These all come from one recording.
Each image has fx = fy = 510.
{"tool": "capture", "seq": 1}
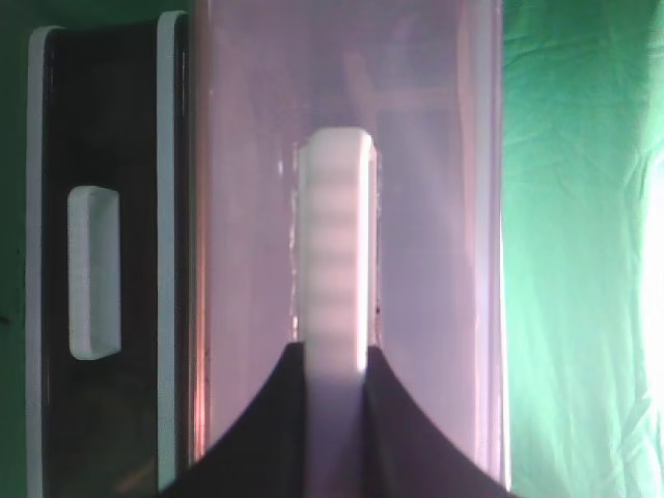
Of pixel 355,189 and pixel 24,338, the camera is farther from pixel 24,338.
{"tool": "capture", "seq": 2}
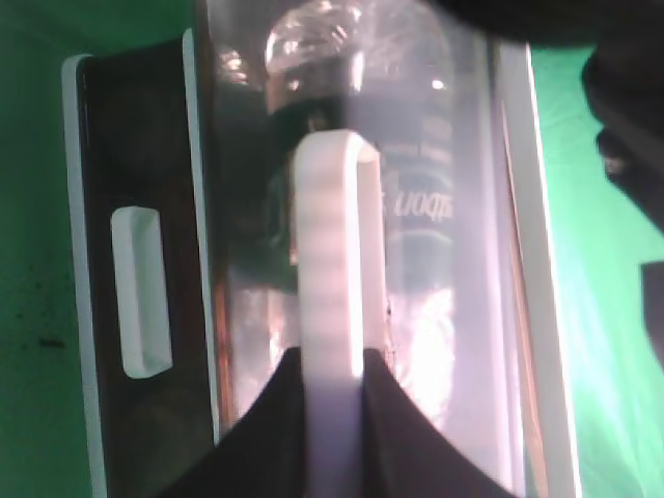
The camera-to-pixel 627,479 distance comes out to 38.5 cm.
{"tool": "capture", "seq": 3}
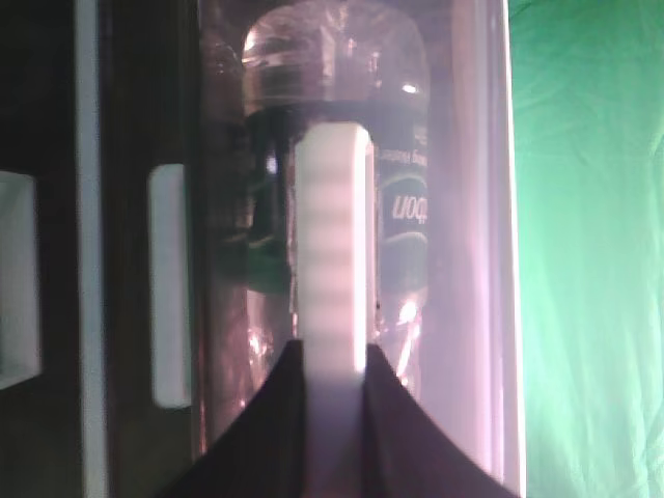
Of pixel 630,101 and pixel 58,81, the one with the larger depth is pixel 630,101.
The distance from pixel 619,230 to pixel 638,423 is 13.2 cm.
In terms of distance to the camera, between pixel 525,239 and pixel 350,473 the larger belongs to pixel 525,239.
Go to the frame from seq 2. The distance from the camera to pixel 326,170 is 10.0 cm.
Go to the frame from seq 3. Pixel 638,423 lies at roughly 34.9 cm from the camera.
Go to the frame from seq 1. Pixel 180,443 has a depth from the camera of 28.0 cm.
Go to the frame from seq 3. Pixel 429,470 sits 7.1 cm from the camera.
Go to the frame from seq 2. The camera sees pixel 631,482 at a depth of 38.4 cm.
